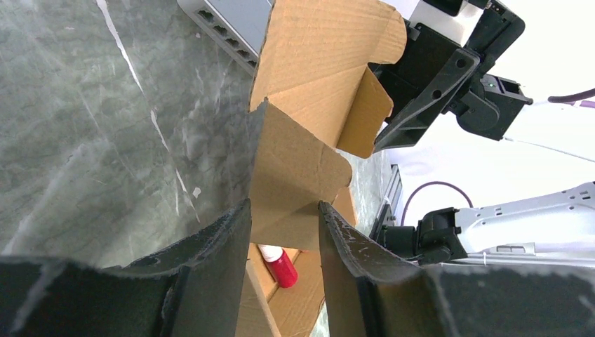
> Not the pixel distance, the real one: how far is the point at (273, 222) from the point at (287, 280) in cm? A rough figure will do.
13 cm
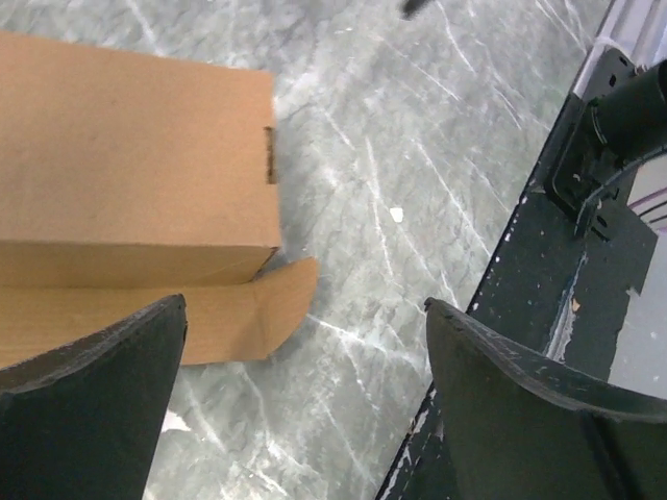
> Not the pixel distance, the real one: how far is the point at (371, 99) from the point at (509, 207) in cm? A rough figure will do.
13 cm
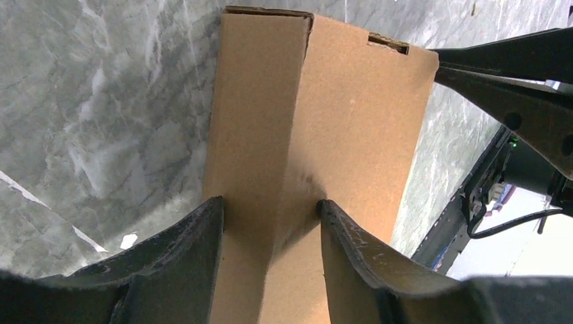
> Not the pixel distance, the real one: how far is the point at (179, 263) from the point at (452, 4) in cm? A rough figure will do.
28 cm
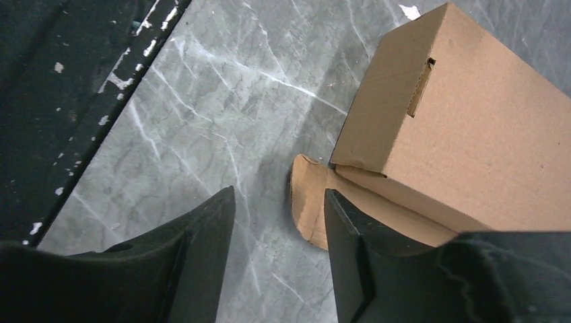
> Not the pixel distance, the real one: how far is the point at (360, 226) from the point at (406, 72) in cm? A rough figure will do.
9 cm
